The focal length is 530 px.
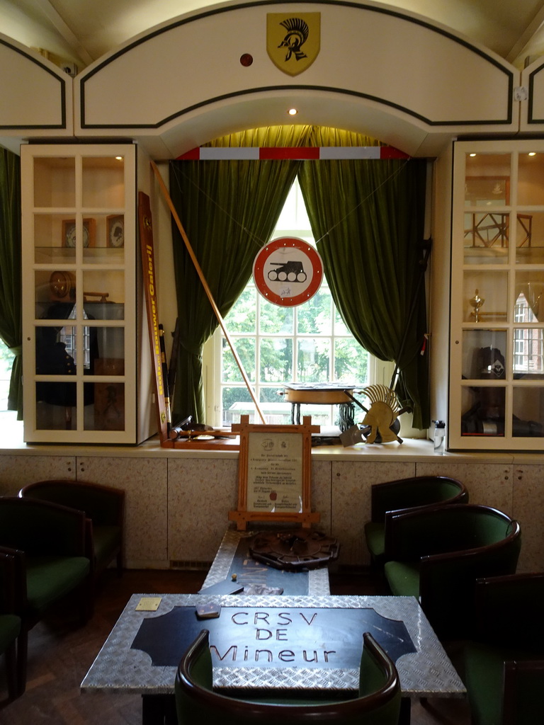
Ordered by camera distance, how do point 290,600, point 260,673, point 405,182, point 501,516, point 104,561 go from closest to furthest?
1. point 260,673
2. point 290,600
3. point 501,516
4. point 104,561
5. point 405,182

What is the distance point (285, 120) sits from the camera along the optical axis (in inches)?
148

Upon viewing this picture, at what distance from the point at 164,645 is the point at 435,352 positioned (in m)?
2.85

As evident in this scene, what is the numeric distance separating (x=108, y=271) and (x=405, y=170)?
2322 millimetres

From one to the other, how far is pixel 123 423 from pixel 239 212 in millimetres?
1817

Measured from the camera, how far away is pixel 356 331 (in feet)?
13.4

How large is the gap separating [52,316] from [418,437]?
2876 millimetres

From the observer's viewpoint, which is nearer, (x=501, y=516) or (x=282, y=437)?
(x=501, y=516)

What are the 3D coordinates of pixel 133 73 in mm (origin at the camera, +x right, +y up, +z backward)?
(-908, 1897, -3482)

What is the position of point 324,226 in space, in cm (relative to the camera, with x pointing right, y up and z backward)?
(40, 104, -406)

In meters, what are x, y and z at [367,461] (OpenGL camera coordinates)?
(0.64, -0.67, -3.58)

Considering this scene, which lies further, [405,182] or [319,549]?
[405,182]

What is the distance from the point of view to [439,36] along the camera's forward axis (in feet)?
10.9

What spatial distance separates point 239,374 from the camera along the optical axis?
439 cm

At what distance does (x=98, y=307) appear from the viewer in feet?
12.3

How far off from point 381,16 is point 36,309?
9.73ft

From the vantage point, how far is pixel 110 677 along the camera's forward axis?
5.45 ft

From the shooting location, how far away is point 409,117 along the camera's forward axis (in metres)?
3.40

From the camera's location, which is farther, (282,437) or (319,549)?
(282,437)

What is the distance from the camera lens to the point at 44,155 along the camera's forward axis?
11.9 feet

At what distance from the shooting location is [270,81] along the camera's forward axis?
339 centimetres

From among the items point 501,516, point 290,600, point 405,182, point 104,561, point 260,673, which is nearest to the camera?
point 260,673

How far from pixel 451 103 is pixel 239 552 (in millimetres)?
3077
